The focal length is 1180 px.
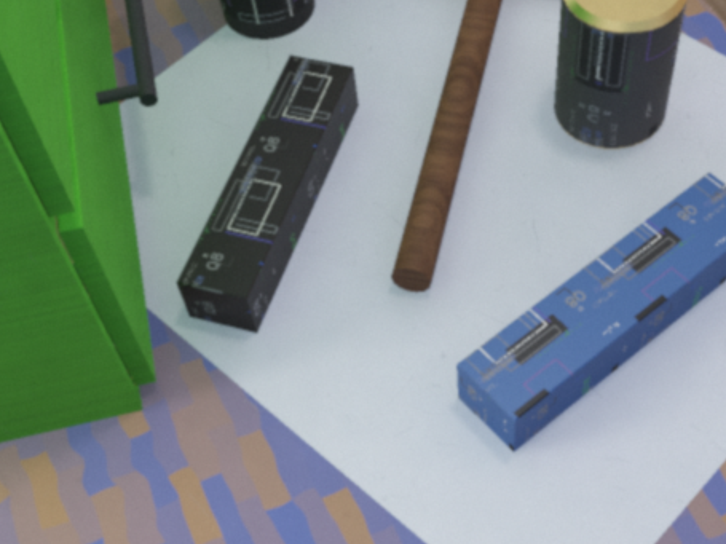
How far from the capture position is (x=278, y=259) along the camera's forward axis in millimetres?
718

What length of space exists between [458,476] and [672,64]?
0.948 ft

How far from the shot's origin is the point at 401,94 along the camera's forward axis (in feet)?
2.667

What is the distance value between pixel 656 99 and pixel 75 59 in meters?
0.351

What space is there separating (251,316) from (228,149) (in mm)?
152

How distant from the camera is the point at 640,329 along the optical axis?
0.656m

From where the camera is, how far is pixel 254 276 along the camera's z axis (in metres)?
0.688

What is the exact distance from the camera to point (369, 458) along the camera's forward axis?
0.656 metres

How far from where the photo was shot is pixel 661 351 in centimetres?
67.8

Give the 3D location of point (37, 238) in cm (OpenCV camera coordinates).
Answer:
(-15.0, -1.5, 54.9)

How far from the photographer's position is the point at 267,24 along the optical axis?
84.4cm

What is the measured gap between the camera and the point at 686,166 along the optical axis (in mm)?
755

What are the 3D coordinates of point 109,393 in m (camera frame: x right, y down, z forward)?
(-0.143, 0.068, 0.665)
